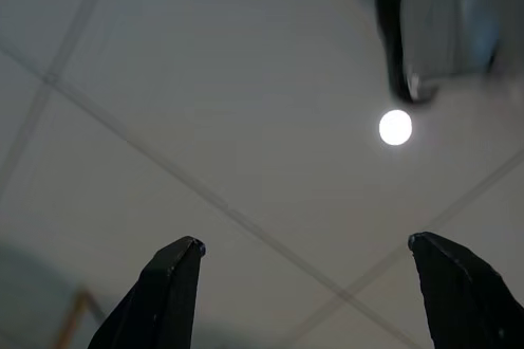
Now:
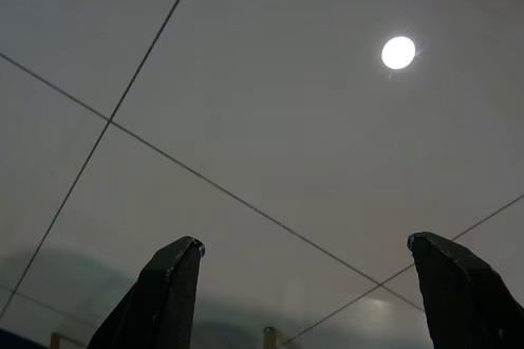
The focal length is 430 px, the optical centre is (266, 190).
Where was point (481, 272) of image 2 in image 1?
on the gripper
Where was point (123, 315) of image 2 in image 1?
on the gripper
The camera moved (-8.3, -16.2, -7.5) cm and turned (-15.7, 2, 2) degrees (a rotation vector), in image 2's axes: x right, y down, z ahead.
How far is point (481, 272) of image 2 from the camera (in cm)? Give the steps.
In image 1: it moves with the camera, so can't triangulate
Depth ≈ 8.4 cm
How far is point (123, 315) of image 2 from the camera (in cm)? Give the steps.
In image 1: it moves with the camera, so can't triangulate
Depth ≈ 7.6 cm
